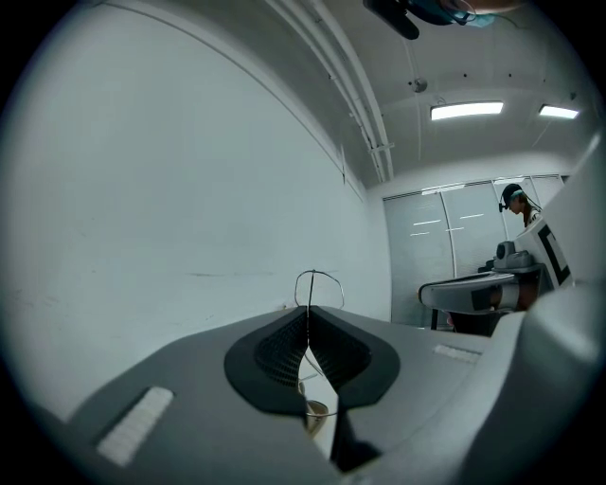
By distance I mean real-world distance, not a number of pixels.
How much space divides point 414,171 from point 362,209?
1.334m

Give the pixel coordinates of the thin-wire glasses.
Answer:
(310, 284)

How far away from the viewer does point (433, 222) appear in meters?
1.811

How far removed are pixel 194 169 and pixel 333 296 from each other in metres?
1.043

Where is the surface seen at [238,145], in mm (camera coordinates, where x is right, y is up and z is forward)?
(-263, 381, 481)

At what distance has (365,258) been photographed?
1781 mm

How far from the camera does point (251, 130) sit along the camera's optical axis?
531mm

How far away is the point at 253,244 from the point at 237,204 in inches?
6.29

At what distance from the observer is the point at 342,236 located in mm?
1218

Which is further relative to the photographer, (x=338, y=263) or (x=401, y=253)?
(x=401, y=253)

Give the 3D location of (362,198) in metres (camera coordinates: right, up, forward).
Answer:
(0.891, 0.645, 2.056)

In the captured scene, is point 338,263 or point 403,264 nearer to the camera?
point 338,263

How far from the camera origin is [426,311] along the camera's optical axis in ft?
5.520

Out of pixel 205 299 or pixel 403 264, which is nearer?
pixel 205 299

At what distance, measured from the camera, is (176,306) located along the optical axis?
28.5 centimetres

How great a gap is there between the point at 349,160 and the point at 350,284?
165.1 cm

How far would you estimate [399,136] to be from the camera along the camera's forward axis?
201.1cm

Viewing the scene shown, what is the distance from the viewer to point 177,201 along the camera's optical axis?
0.315 meters
